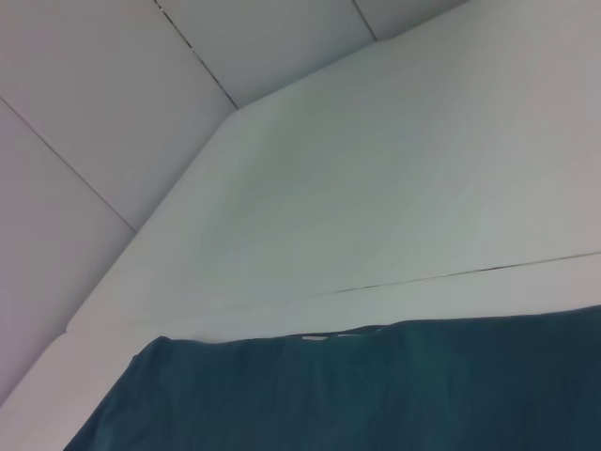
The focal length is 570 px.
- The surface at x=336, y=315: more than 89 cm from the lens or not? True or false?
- false
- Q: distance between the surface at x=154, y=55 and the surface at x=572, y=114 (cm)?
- They're about 83.8 cm apart.
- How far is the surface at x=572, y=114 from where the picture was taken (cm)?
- I'd estimate 50.5 cm.
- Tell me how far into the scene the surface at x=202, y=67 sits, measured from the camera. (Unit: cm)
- Roughly 119.6 cm.
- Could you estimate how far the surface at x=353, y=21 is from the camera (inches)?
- Approximately 38.6 in.
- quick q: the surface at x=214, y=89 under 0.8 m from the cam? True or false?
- false
